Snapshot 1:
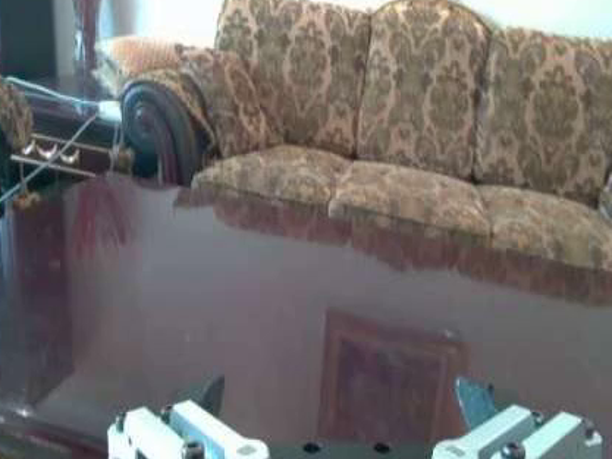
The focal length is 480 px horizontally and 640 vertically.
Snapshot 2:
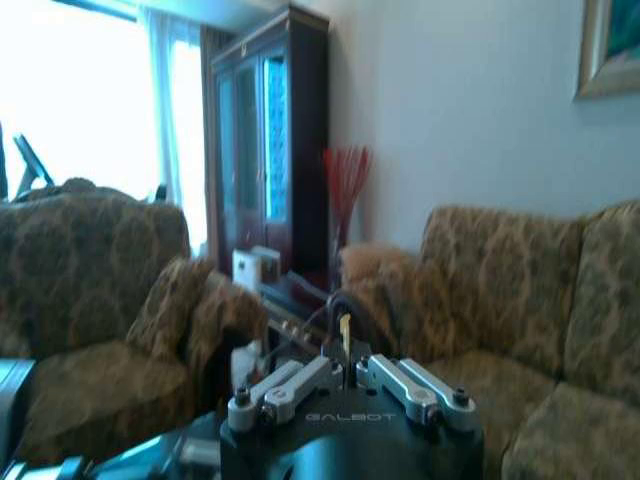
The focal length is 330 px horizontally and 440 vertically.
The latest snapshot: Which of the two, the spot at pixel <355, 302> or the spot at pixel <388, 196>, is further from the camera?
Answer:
the spot at pixel <388, 196>
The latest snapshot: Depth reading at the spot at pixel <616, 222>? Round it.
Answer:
1.3 m
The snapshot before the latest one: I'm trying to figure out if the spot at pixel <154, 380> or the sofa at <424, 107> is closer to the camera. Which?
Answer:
the spot at pixel <154, 380>
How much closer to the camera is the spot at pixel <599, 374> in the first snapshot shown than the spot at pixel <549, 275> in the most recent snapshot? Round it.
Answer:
0.6 m
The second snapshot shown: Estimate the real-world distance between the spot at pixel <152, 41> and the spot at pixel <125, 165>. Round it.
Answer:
1.1 m
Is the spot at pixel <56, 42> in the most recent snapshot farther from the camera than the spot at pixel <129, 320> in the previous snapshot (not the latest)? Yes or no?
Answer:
yes
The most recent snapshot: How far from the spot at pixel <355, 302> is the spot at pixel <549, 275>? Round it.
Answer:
0.9 m
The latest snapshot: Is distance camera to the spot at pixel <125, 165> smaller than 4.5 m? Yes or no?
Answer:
yes
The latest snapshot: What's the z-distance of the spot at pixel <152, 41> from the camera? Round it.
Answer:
3.5 m
